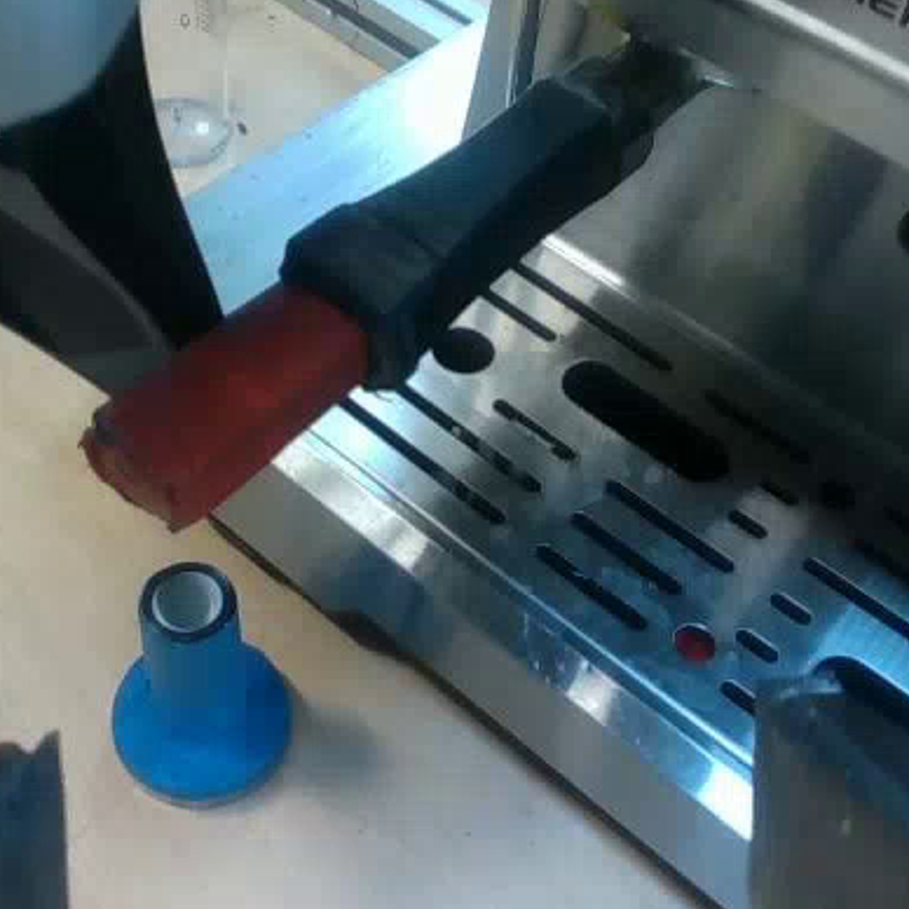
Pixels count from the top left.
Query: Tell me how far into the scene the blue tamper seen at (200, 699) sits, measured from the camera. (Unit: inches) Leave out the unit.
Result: 14.9
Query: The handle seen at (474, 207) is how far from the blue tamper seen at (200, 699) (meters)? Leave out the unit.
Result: 0.173
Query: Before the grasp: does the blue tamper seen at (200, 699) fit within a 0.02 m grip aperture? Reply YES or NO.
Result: NO
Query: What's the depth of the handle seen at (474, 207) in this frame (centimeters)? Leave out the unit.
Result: 25.7
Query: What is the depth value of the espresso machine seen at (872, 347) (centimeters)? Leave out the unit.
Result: 39.9
